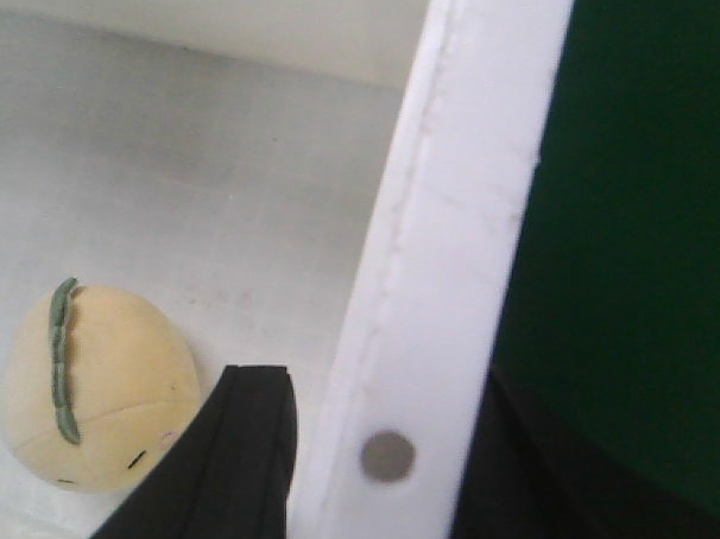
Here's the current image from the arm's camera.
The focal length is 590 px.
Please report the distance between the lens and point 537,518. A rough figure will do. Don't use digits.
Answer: eight centimetres
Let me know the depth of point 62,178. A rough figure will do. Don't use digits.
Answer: thirty-two centimetres
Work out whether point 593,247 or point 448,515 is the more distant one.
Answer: point 593,247
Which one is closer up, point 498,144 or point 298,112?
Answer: point 498,144
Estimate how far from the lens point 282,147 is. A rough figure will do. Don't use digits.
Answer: thirty-one centimetres
